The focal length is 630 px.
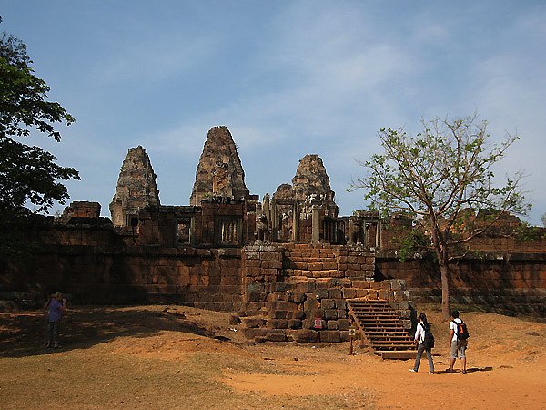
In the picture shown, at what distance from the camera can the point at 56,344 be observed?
1426 cm

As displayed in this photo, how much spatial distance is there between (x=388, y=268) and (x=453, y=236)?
8.86 feet

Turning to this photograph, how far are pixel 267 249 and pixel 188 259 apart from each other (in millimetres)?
3052

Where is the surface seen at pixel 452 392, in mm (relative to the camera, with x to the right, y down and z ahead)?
(3183, 3312, 11164)

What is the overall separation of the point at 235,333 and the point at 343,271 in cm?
491

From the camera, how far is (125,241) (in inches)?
1124

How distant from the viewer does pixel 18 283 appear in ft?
68.3

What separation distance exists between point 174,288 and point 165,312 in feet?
9.37

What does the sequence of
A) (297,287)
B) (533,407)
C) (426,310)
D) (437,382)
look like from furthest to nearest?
(426,310)
(297,287)
(437,382)
(533,407)

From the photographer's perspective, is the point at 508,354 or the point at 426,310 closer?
the point at 508,354

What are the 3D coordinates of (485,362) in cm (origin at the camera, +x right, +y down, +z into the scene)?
(527, 389, 1564)

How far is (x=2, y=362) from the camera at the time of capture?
499 inches

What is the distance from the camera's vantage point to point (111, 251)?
2164cm

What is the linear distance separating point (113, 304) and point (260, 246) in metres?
5.31

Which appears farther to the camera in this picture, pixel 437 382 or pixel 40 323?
pixel 40 323

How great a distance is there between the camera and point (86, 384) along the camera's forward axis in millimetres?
10906

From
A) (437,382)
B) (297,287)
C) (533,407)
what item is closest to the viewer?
(533,407)

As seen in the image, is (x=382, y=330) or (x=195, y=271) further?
(x=195, y=271)

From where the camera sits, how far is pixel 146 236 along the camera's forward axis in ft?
88.3

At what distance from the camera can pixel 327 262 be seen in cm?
2180

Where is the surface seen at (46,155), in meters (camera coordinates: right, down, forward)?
(-5.89, -1.29, 16.42)

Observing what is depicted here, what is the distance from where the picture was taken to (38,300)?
803 inches

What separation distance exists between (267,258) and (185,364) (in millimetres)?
8517
